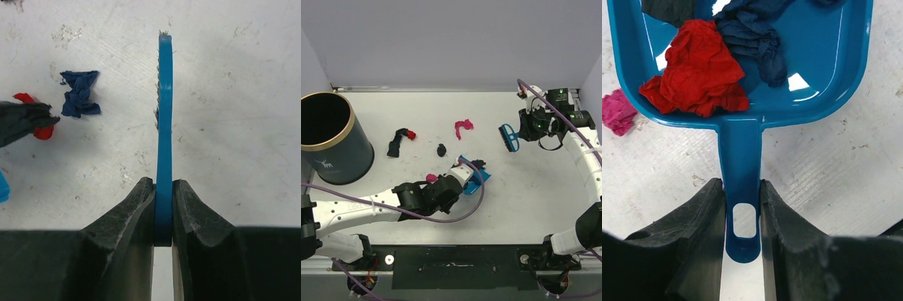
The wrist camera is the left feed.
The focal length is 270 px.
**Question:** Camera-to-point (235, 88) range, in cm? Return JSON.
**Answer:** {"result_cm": 32.5}

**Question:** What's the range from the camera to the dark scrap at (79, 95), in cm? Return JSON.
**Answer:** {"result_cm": 32.1}

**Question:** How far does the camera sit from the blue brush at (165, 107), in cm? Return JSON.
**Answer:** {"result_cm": 14.3}

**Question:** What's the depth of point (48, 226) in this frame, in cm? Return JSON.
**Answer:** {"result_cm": 37.7}

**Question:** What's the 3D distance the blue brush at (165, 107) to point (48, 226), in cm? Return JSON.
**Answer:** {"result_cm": 30.3}

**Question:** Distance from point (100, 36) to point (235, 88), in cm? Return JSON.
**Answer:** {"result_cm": 17.6}

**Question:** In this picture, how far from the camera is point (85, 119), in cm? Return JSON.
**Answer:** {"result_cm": 35.2}

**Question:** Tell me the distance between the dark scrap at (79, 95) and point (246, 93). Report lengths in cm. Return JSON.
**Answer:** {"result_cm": 19.9}

